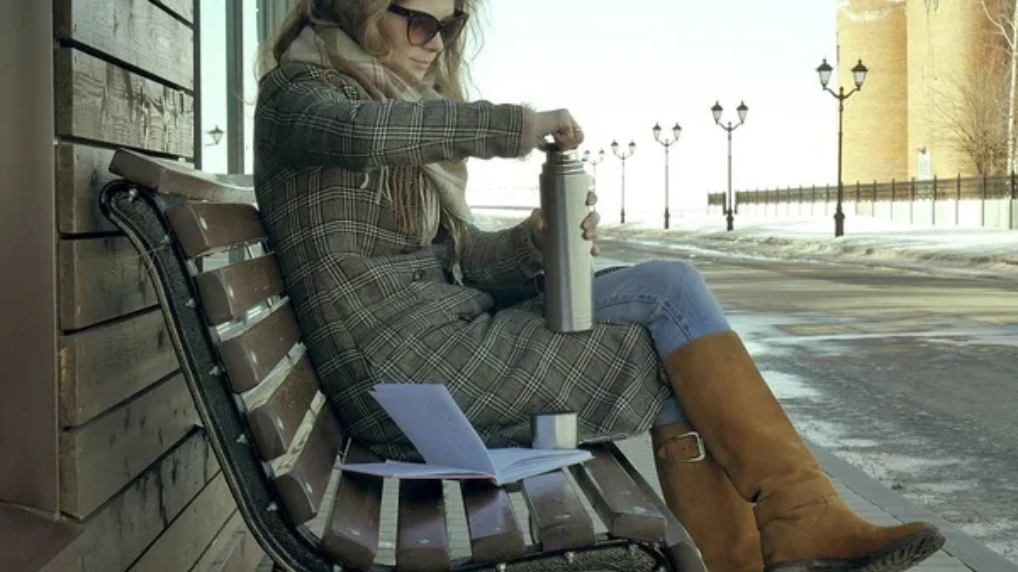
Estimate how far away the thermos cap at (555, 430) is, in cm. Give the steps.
Edge pixels: (532, 430), (577, 430)
Real size ≈ 9.6 cm
Size in the image = 577 − 532 = 45 px
Focal length ≈ 1610 px
Depth = focal length × real size ÷ size in the image = 1610 × 9.6 ÷ 45 = 343.5 cm
